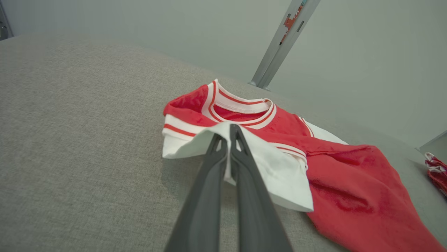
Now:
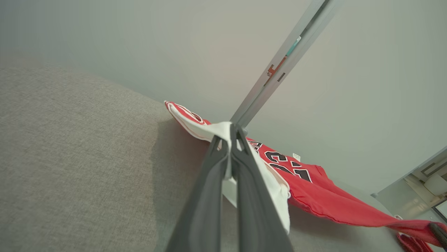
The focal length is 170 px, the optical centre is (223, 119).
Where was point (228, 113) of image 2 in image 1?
[249, 74]
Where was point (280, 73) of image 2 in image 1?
[298, 21]
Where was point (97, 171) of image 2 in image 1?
[137, 100]
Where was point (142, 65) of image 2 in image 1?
[163, 37]
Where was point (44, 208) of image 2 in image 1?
[105, 119]
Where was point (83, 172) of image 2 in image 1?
[128, 101]
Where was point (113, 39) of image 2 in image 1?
[135, 16]
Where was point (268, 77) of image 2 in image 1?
[285, 29]
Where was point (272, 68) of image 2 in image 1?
[290, 18]
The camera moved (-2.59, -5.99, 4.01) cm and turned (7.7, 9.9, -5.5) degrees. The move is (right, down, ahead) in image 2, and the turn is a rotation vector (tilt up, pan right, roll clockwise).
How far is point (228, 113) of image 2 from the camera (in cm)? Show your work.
Same point in image 1: (249, 74)
Lens distortion: small
Without the rotation = (249, 74) rotated by (-7.7, -9.9, 5.5) degrees = (222, 99)
Parallax in y = 99 - 113 = -14 px
Pixels from centre = 99 - 119 = -20 px
Depth = (focal length · move down - pixels from centre · move ahead) / parallax = (170 · (-5.99) - (-20) · 4.01) / (-14) = (-1018.3 - (-80.2)) / (-14) = -938.1 / (-14) = 67.0 cm
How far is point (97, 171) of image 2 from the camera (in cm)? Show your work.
Same point in image 1: (137, 100)
Lens distortion: small
Without the rotation = (137, 100) rotated by (-7.7, -9.9, 5.5) degrees = (99, 112)
Parallax in y = 112 - 171 = -59 px
Pixels from centre = 112 - 119 = -7 px
Depth = (focal length · move down - pixels from centre · move ahead) / parallax = (170 · (-5.99) - (-7) · 4.01) / (-59) = (-1018.3 - (-28.07)) / (-59) = -990.23 / (-59) = 16.8 cm
